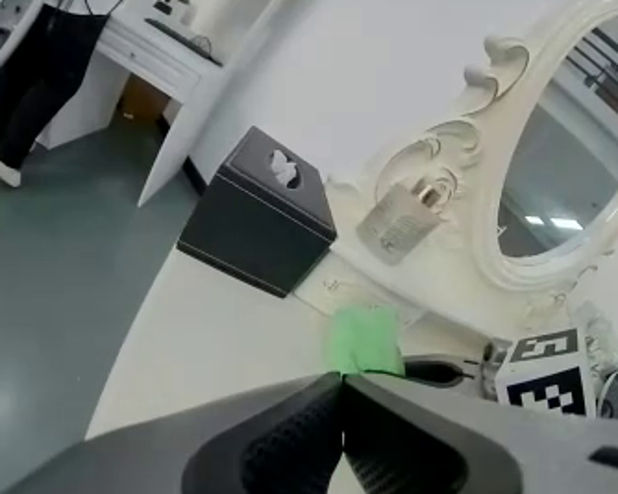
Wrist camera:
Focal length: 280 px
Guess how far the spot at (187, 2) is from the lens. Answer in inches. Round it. I'd estimate 71 in.
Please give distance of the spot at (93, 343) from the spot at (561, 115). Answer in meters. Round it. Around 3.86 m.
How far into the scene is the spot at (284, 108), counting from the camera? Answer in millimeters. It's 1403 mm away.
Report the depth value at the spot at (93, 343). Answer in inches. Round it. Estimated at 31 in.
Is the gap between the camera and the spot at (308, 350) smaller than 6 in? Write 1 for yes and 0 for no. 0
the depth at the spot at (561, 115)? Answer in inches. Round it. I'd estimate 80 in.
